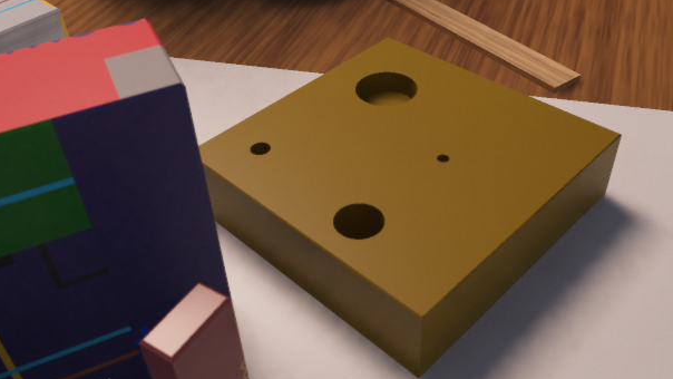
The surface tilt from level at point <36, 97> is 0°.
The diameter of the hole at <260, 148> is 0.8 cm.
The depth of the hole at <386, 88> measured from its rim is 0.9 cm.
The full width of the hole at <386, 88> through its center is 2.5 cm.
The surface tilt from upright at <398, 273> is 90°.
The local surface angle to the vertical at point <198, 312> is 90°.
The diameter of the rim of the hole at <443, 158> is 0.4 cm.
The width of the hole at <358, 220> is 1.6 cm.
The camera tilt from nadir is 49°.
